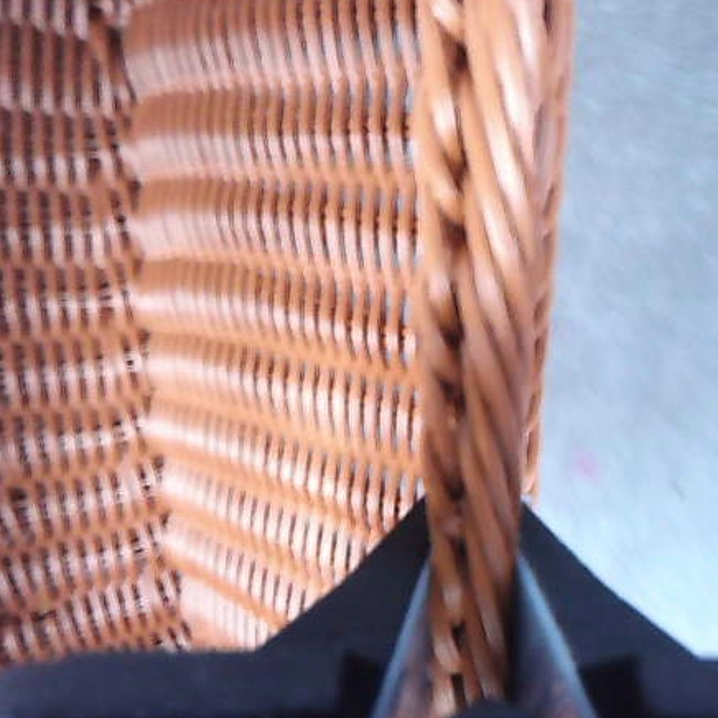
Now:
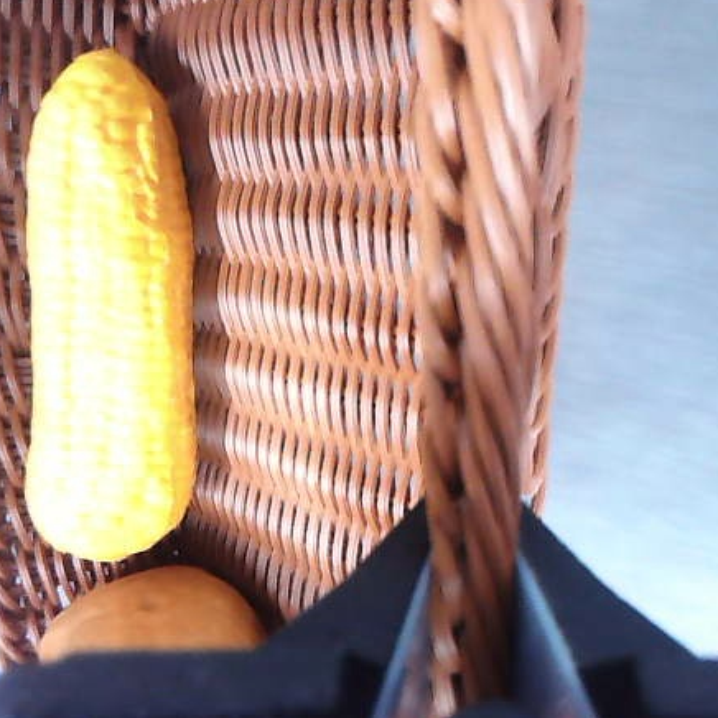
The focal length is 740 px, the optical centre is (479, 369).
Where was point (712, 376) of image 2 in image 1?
hidden
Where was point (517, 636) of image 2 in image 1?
on the gripper
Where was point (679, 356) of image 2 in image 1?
hidden
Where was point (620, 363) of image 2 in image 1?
hidden
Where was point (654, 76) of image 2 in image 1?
hidden
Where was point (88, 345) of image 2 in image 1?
out of view
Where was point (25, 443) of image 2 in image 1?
out of view
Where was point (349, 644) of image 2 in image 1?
on the gripper
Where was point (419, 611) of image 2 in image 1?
on the gripper
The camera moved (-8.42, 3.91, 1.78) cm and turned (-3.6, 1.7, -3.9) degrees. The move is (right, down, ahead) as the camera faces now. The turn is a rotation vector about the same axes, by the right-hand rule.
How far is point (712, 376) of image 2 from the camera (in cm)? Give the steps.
In image 1: hidden, so can't triangulate
Depth by eye ≈ 29.4 cm
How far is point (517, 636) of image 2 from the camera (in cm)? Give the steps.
In image 1: it moves with the camera, so can't triangulate
Depth by eye ≈ 8.9 cm
